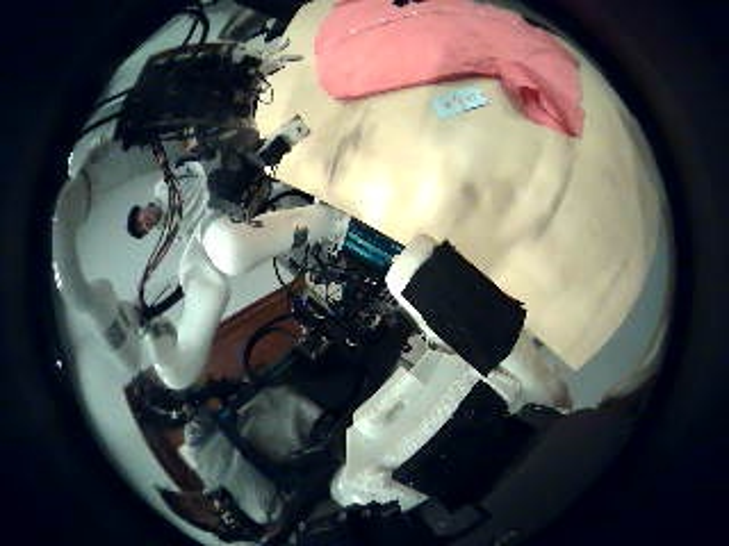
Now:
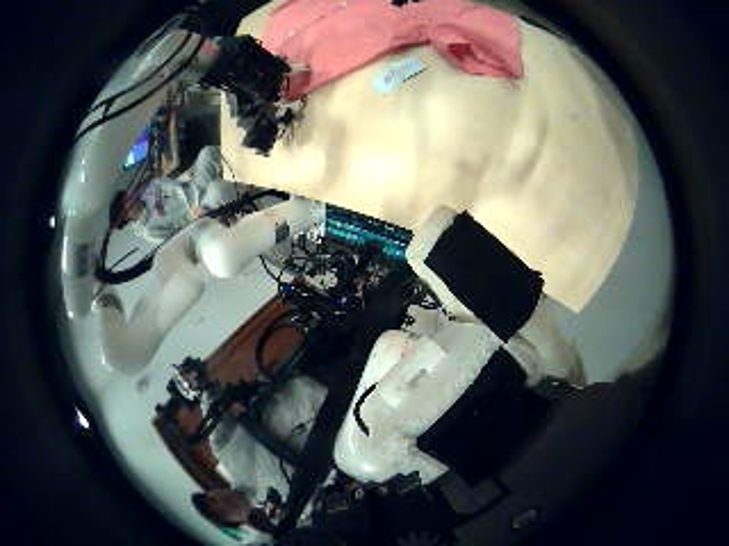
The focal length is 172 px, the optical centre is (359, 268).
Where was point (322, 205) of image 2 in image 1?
[346, 217]
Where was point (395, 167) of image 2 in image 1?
[432, 195]
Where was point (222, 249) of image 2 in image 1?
[234, 244]
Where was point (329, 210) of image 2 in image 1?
[352, 223]
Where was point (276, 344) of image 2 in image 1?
[267, 346]
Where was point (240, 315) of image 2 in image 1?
[234, 304]
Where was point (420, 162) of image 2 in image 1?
[459, 196]
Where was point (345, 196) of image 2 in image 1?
[372, 214]
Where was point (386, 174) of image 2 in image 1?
[421, 200]
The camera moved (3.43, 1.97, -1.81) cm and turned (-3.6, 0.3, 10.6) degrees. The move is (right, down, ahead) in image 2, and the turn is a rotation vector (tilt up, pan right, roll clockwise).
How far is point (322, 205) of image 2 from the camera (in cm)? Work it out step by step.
Same point in image 1: (346, 217)
Lens distortion: small
Without the rotation = (346, 217) rotated by (3.6, -0.3, -10.6) degrees = (334, 208)
Disparity in x = 334 - 322 = 12 px
Pixels from centre = 334 - 359 = -25 px
Depth = (focal length · move right - pixels from centre · move ahead) / disparity = (172 · 3.43 - (-25) · (-1.81)) / 12 = (589.96 - 45.25) / 12 = 544.71 / 12 = 45.4 cm
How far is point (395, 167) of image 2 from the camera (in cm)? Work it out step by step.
Same point in image 1: (432, 195)
Lens distortion: too large to triangulate
Depth by eye ≈ 29.1 cm
